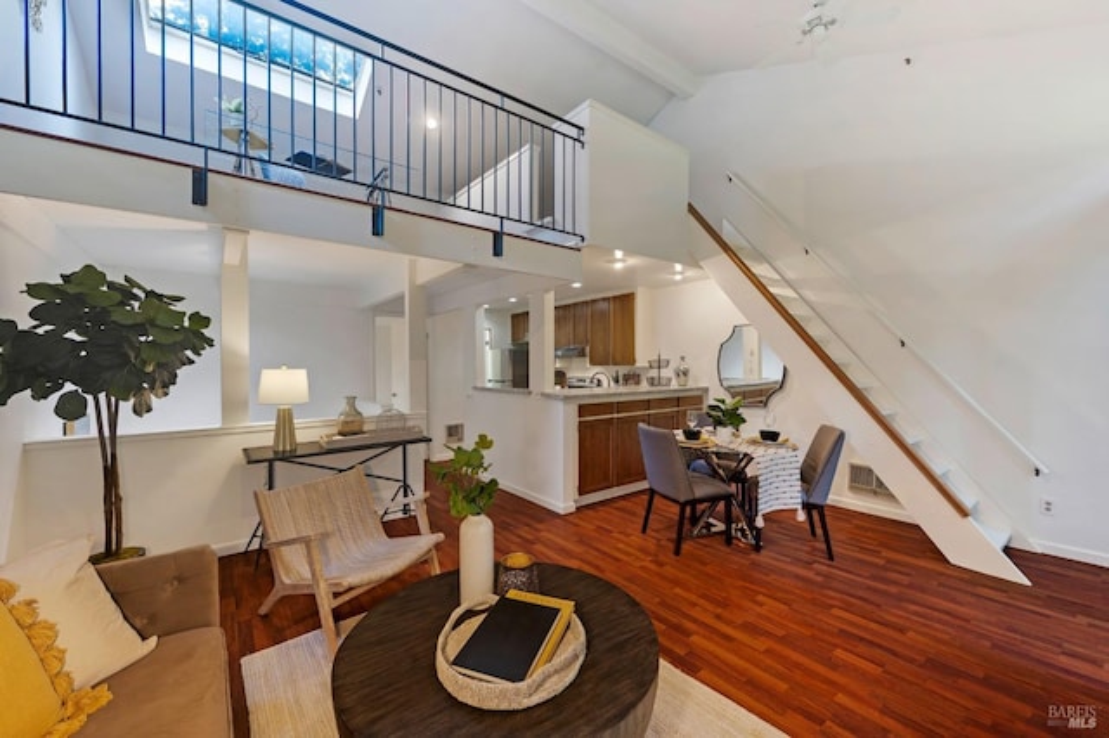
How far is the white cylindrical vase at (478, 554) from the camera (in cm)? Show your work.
Opposite edges: (476, 515), (476, 603)
Actual size ≈ 32.6 cm
Apparent size = 603 - 515 = 88 px
Focal length ≈ 430 px
Depth = focal length · actual size / apparent size = 430 · 32.6 / 88 = 159.3 cm
